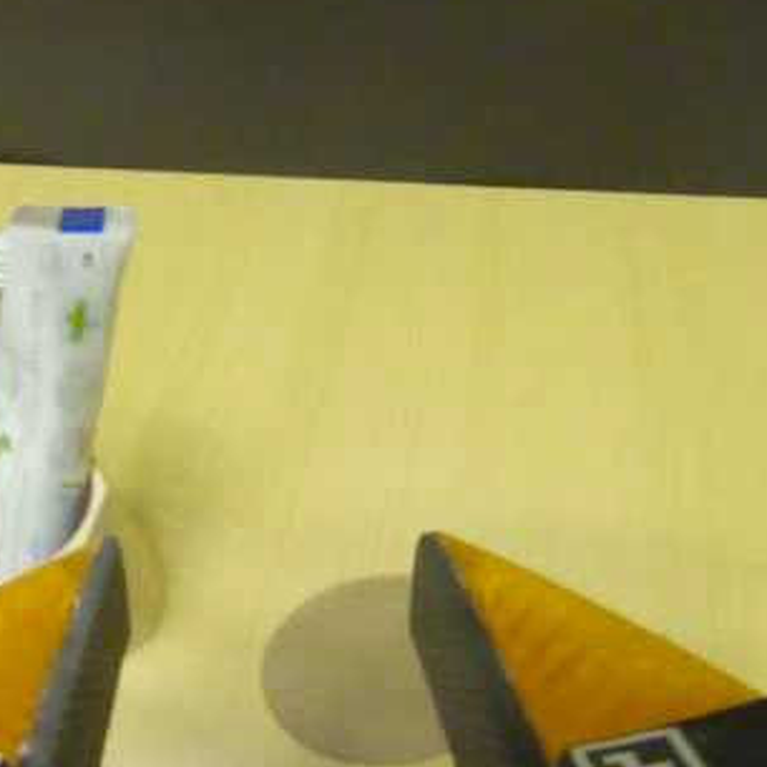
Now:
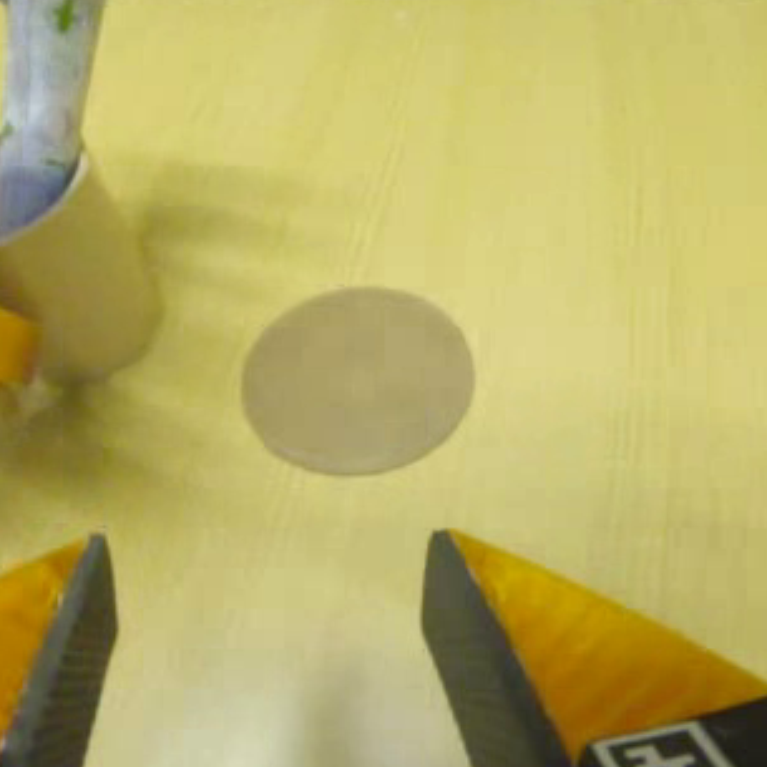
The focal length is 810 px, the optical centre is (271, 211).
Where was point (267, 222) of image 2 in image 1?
[281, 495]
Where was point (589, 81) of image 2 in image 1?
[619, 317]
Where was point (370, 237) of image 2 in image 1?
[399, 518]
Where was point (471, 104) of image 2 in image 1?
[496, 346]
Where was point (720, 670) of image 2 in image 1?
on the gripper
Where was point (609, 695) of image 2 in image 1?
on the gripper
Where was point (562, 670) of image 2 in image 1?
on the gripper
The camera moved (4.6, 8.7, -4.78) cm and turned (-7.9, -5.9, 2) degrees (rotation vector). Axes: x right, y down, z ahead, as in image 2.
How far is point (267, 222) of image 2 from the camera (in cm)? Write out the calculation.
In image 1: (281, 495)
Lens distortion: too large to triangulate
Estimated depth ≈ 39.7 cm
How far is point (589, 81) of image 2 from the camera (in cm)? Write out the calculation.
In image 1: (619, 317)
Lens distortion: too large to triangulate
Estimated depth ≈ 43.1 cm
